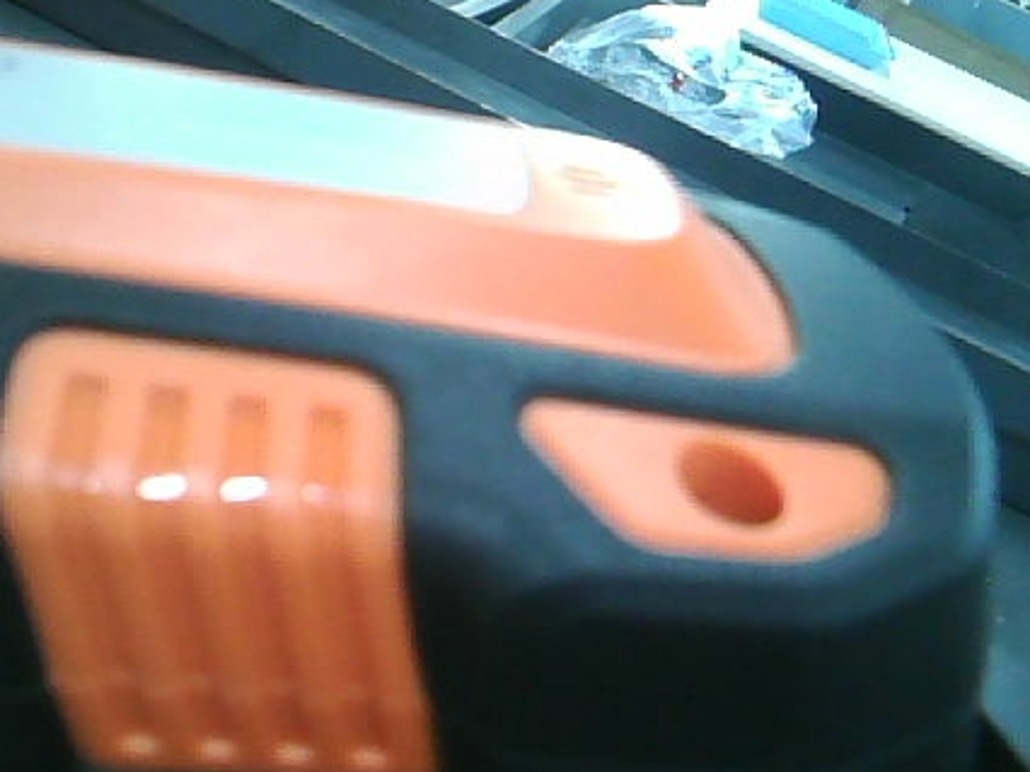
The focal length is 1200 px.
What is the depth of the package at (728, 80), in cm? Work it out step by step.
Real size: about 27.5 cm
Edges: (607, 22), (814, 121)
Size in the image = sqrt((814 - 607)^2 + (121 - 22)^2) = 229 px
Distance from the camera = focal length * real size / size in the image = 1200 * 27.5 / 229 = 144.1 cm
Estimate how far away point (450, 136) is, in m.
0.095
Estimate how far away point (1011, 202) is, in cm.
166.0
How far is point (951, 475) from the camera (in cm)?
6.4
